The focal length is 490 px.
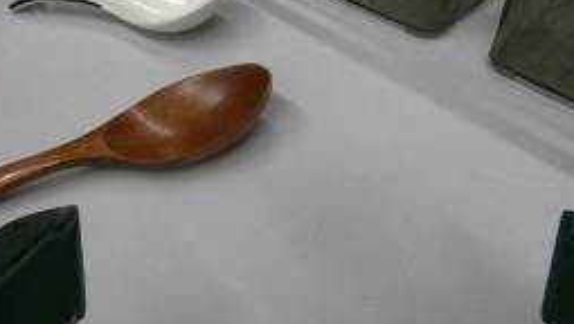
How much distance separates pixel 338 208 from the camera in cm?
16.6

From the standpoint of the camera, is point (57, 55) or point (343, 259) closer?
point (343, 259)

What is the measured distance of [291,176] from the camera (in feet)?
0.578

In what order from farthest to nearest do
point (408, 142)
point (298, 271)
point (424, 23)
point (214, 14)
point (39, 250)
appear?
point (214, 14), point (424, 23), point (408, 142), point (298, 271), point (39, 250)

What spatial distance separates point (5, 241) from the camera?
0.068 meters

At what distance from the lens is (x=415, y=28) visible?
0.738 ft

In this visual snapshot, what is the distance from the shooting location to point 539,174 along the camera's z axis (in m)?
0.171

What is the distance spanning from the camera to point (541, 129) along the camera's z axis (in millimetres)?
184

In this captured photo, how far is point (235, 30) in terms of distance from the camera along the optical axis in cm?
23.9

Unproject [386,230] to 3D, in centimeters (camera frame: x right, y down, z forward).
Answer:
(3.2, 2.2, 15.9)

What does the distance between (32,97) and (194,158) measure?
0.312 feet

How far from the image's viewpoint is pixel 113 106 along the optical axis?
0.680 ft

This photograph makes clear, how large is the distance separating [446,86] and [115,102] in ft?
0.454

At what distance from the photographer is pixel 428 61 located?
0.214 m

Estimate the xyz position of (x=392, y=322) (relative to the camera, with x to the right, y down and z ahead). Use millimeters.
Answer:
(30, 46, 138)

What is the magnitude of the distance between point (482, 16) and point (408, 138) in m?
0.086

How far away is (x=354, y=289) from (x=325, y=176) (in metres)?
0.045

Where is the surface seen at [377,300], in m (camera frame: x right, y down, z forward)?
(0.026, 0.041, 0.143)

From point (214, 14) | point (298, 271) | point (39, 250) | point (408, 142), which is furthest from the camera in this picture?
point (214, 14)

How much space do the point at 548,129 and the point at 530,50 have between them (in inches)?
1.23

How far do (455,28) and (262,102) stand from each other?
0.104 metres

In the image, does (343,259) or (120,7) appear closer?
(343,259)

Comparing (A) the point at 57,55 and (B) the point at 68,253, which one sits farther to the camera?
(A) the point at 57,55
